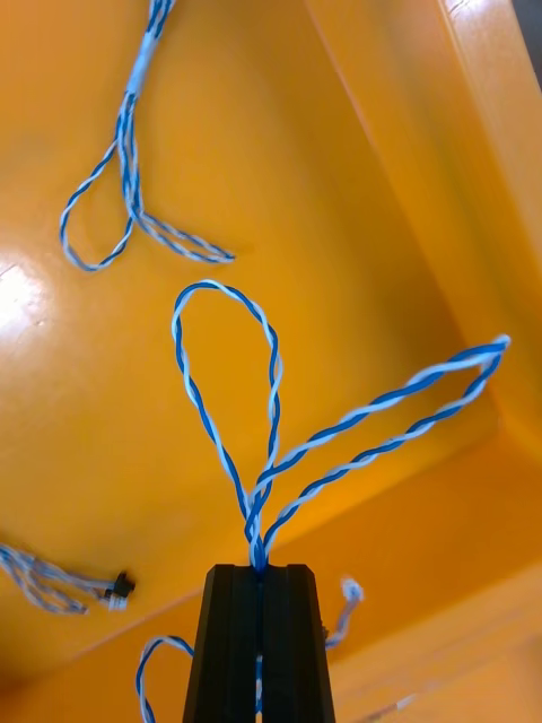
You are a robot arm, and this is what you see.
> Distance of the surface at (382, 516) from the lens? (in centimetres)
20.2 cm
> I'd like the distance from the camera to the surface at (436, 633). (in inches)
6.2 in
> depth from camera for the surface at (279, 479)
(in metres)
0.205 m
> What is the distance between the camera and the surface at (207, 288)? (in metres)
0.177 m
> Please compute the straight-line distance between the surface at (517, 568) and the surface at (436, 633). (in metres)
0.036 m
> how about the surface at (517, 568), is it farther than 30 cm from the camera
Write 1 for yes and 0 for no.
0
